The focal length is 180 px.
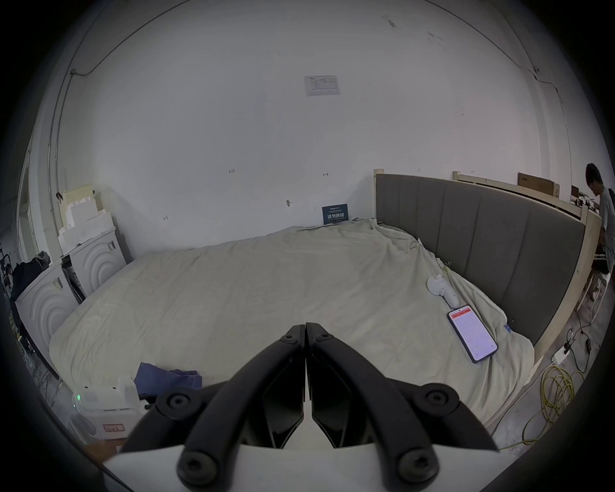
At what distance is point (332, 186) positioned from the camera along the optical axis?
1.18m

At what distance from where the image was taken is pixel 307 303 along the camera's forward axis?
515 mm

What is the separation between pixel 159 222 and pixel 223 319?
1227 millimetres

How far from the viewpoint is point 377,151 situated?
1098mm

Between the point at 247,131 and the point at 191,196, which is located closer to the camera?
the point at 247,131

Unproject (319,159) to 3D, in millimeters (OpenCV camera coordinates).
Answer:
(75, -571, 1102)

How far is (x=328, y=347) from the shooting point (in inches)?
2.93

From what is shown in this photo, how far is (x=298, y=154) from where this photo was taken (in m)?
1.08

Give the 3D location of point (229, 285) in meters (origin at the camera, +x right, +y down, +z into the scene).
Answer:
(-0.303, 0.150, 0.653)

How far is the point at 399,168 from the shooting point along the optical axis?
1.15 metres

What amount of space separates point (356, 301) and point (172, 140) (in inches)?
59.75

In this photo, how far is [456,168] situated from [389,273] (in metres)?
1.43

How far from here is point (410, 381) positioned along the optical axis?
25.5cm

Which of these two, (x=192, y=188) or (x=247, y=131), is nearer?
(x=247, y=131)

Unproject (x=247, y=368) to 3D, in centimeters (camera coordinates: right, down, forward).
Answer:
(-2.4, 4.9, 5.9)

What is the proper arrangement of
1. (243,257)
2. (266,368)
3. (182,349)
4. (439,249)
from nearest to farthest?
(266,368), (182,349), (439,249), (243,257)

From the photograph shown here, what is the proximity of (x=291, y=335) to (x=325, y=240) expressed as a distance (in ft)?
2.80

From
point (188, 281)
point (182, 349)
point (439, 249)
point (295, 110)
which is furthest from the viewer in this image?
point (295, 110)

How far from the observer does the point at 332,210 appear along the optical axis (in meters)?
1.24

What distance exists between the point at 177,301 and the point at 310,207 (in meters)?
0.96

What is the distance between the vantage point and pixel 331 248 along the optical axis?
818 millimetres

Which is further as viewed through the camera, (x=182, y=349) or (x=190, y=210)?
(x=190, y=210)

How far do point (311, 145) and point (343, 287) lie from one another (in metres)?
0.94
